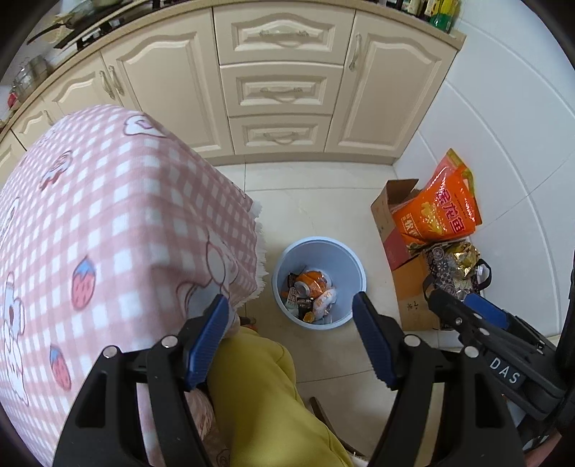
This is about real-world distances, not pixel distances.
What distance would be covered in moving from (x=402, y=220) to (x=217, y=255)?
2.555 feet

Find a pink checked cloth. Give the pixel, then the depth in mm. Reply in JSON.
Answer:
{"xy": [108, 230], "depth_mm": 99}

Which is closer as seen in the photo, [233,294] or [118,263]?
[118,263]

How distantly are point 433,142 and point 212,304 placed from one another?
3.205 ft

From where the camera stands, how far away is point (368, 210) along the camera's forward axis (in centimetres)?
95.7

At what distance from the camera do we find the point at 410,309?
70.3cm

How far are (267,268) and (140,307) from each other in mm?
750

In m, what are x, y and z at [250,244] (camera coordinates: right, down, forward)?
(-0.061, 0.006, 0.342)

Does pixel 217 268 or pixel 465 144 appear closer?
pixel 217 268

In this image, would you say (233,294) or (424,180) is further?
(424,180)

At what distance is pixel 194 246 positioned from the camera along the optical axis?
0.14 m

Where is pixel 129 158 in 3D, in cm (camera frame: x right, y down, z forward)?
(-11.6, -6.0, 12.2)

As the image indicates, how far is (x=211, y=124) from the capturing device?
748 mm

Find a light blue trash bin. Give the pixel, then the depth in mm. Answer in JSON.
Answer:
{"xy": [350, 264], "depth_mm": 610}

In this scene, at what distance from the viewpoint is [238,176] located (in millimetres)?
983

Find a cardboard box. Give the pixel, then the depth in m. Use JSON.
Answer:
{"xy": [386, 219], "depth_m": 0.793}

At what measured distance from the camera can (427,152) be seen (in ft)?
2.49

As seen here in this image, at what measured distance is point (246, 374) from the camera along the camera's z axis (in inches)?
9.57

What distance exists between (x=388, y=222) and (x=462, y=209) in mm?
296

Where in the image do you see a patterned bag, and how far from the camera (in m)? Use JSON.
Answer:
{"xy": [453, 266], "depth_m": 0.526}

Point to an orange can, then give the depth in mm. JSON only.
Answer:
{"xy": [311, 280], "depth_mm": 723}

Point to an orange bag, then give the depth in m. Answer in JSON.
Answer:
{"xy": [442, 212], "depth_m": 0.637}

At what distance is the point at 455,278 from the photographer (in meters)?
0.53
